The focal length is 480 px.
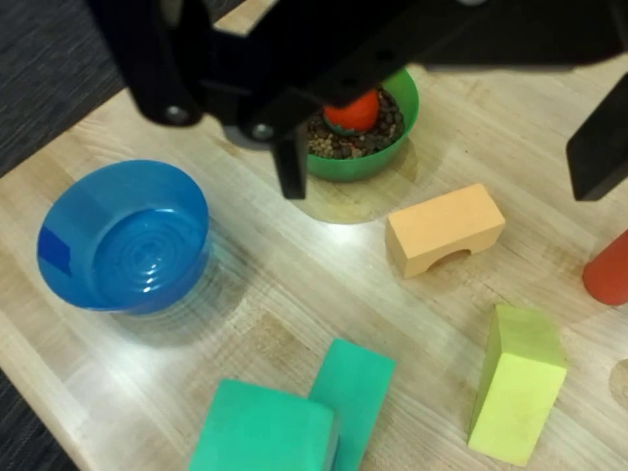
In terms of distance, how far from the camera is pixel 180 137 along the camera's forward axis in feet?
1.577

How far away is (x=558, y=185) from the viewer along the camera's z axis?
424 millimetres

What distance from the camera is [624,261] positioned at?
1.044ft

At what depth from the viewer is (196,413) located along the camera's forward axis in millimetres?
358

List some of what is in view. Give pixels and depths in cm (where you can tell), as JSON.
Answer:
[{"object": "orange arch block", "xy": [448, 223]}, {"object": "blue bowl", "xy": [140, 261], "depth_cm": 41.6}, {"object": "green bowl", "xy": [360, 170]}]

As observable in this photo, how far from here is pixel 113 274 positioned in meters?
0.411

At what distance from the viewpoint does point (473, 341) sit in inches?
14.54

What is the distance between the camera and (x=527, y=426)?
308 mm

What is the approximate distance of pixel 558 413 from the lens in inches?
13.34
